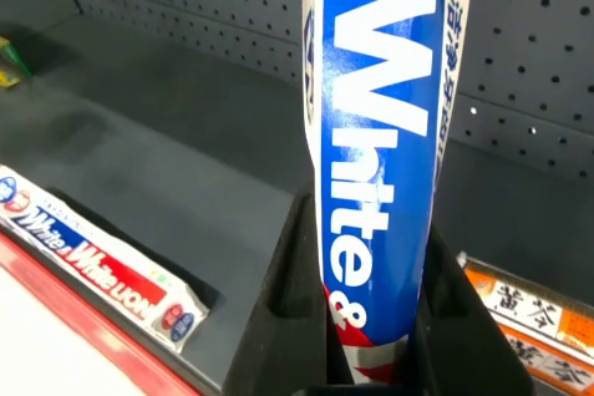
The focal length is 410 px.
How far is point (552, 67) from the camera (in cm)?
27.6
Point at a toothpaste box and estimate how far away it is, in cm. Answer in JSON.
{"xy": [142, 289], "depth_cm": 24.7}
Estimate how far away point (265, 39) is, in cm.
40.6
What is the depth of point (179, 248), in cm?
31.7
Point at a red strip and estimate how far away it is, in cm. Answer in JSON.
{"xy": [156, 380], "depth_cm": 27.4}
